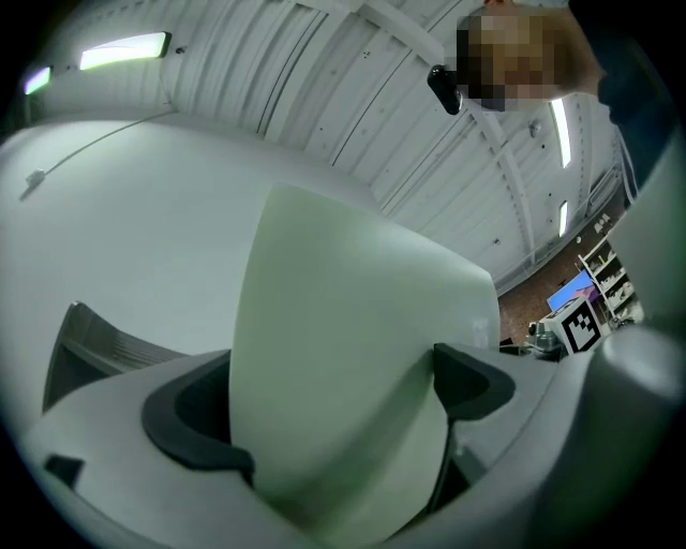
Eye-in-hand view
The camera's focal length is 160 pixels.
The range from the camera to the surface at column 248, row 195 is 56 cm.
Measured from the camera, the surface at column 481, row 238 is 237 cm away.
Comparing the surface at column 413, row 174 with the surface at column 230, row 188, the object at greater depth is the surface at column 413, row 174.
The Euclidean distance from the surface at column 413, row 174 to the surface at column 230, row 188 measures 172 cm.
